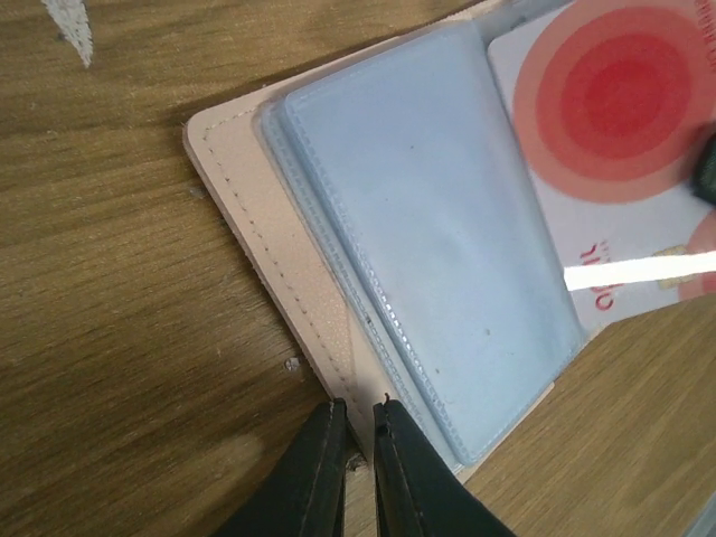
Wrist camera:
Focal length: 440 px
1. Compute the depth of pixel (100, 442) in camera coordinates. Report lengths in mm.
77 mm
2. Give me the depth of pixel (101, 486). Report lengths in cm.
7.7 cm
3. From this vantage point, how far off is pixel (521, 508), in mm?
125 mm
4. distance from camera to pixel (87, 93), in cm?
7.8 cm
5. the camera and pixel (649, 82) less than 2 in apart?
no
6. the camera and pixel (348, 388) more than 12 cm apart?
no
